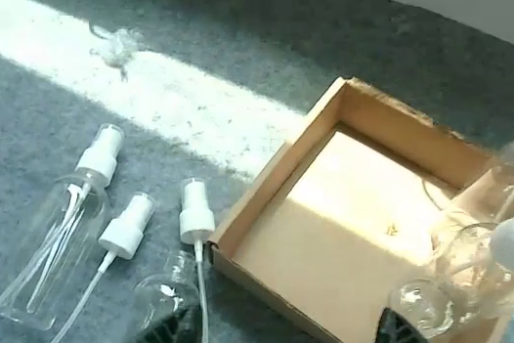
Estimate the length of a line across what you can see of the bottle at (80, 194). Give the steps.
True size ≈ 13.9 cm
Endpoints: (13, 319), (117, 127)
Size in pixels = sqrt((117 - 13)^2 + (319 - 127)^2) = 218 px
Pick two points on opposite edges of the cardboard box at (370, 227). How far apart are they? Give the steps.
True size ≈ 12.2 cm
Endpoints: (267, 166), (426, 261)
Size in pixels = sqrt((426 - 267)^2 + (261 - 166)^2) = 185 px
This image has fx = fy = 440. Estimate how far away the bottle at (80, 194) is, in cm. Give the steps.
Depth = focal length * true size / size in pixels = 440 * 13.9 / 218 = 28.1 cm
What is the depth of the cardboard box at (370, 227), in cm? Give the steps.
Depth = focal length * true size / size in pixels = 440 * 12.2 / 185 = 29.0 cm
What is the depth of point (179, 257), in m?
0.28
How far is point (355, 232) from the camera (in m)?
0.29
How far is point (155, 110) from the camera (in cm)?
33.2
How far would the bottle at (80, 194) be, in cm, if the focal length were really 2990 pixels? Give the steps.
Depth = focal length * true size / size in pixels = 2990 * 13.9 / 218 = 190.6 cm
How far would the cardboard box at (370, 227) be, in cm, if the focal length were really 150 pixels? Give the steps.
Depth = focal length * true size / size in pixels = 150 * 12.2 / 185 = 9.9 cm
